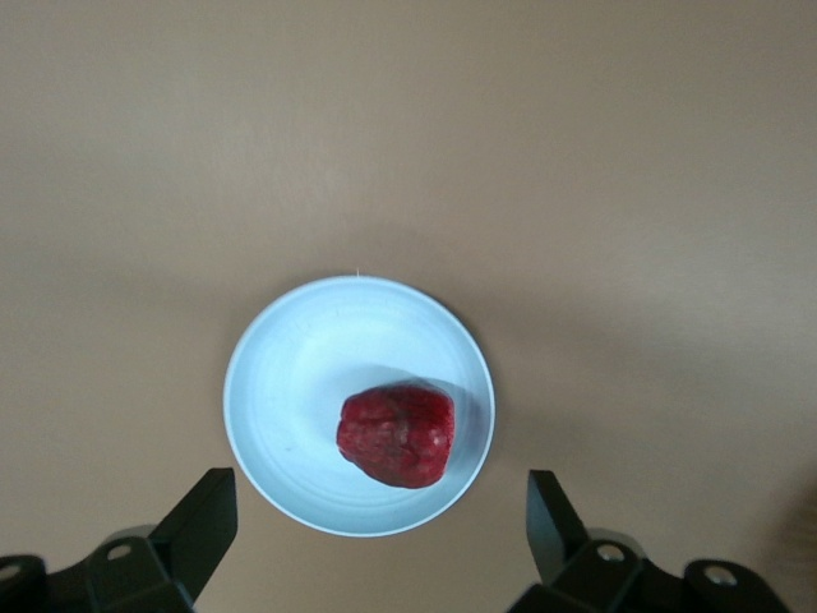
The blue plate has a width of 19.8 cm.
